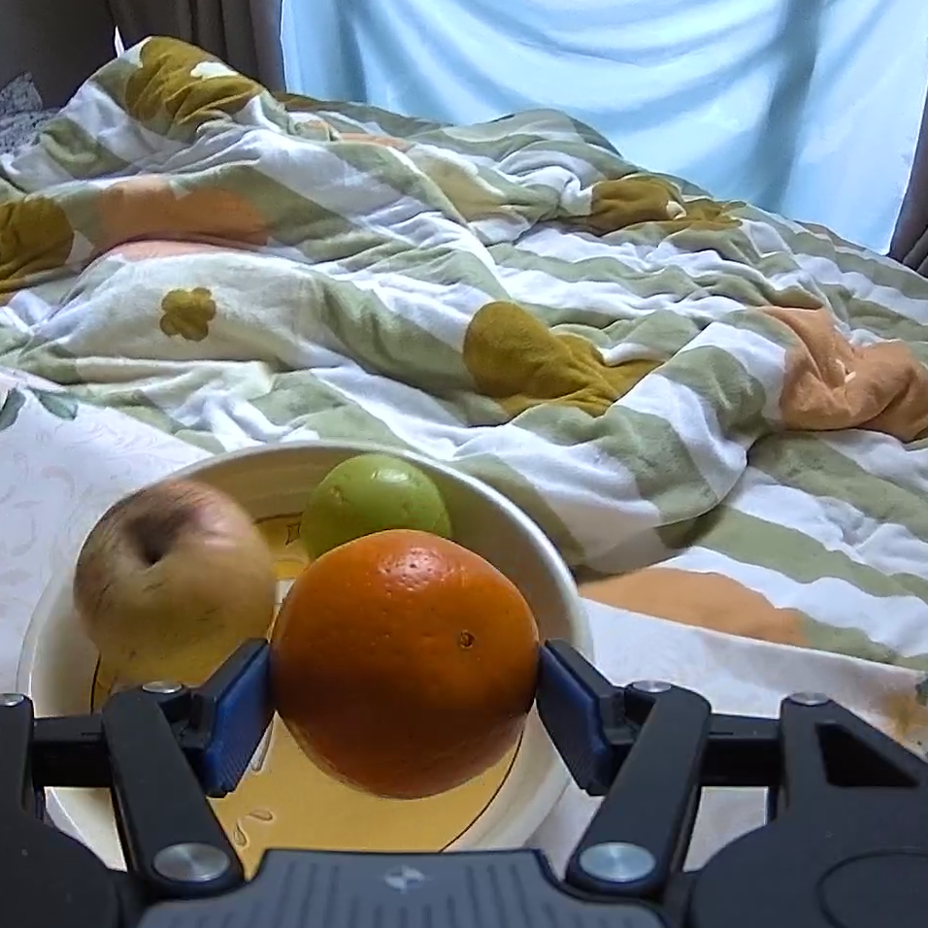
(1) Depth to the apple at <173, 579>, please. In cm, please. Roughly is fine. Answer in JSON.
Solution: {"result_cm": 21}
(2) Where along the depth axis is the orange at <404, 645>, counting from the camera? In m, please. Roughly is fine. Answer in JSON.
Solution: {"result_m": 0.12}
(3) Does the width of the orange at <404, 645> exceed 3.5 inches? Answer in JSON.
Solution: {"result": false}
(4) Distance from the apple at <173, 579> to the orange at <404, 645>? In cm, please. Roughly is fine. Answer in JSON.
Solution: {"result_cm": 12}
